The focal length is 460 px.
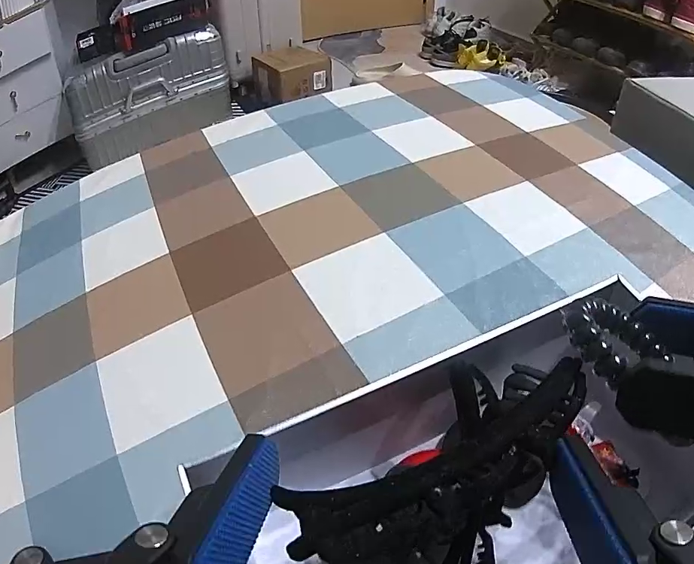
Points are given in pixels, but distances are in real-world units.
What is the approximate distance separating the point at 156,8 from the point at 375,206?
3.702 feet

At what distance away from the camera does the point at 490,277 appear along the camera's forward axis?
259 millimetres

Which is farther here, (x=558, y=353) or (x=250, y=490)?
(x=558, y=353)

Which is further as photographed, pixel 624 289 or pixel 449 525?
pixel 624 289

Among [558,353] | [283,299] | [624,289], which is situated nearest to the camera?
[624,289]

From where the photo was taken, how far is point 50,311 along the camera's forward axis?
0.264 metres

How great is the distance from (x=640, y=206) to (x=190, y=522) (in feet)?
1.197

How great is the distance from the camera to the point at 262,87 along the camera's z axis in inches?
54.77

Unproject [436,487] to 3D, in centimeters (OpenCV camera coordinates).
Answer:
(2.0, 4.9, 10.1)

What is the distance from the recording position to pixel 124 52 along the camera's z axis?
106.9cm

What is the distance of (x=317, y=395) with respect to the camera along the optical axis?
0.697 feet

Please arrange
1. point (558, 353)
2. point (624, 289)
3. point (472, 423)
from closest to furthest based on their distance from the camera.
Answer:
point (472, 423), point (624, 289), point (558, 353)

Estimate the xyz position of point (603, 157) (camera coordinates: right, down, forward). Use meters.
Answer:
(0.225, -0.118, 0.360)

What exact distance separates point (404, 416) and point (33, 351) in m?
0.236

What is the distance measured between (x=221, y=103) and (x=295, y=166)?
1078 mm

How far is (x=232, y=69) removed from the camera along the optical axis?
4.612 feet

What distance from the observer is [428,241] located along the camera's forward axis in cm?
28.4

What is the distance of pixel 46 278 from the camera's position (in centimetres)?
28.8

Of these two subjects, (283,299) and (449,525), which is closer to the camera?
(449,525)

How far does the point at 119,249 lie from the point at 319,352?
17.6 cm

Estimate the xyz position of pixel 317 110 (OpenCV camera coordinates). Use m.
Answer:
(-0.032, -0.166, 0.428)

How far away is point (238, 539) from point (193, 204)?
0.286m

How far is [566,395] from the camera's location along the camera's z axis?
0.114 meters
